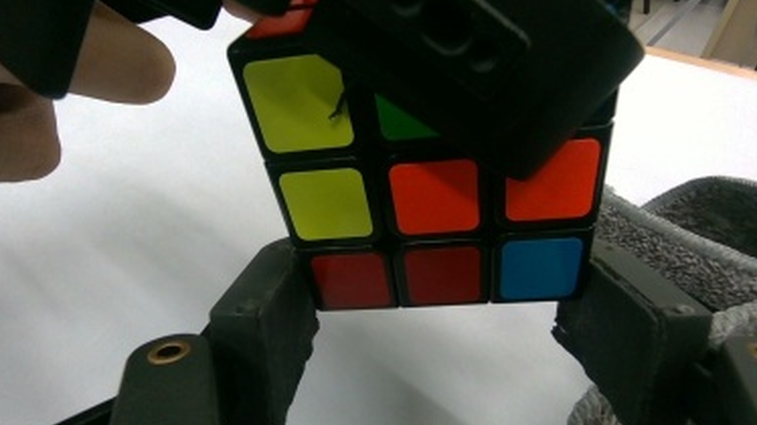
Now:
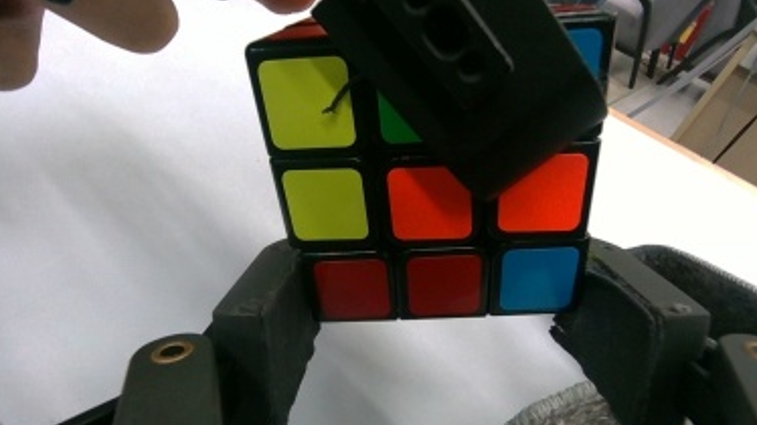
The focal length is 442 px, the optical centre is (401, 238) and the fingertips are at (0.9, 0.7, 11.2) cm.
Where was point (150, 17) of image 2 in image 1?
[147, 65]
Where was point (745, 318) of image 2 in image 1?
out of view
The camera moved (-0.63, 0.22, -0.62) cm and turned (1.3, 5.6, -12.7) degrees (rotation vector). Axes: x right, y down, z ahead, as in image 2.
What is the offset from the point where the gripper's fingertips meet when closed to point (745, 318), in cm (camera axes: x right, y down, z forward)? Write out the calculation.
Same point in image 1: out of view, so can't triangulate
Estimated depth ~ 14.7 cm
Right of the camera ~ 11.6 cm
Down from the camera ~ 2.7 cm
From the fingertips = (right, down, depth) - fingertips = (11.6, 2.7, 14.7) - (0.9, 0.7, 11.2) = (10.7, 2.0, 3.5) cm
Would the fingertips close on that exact spot? no
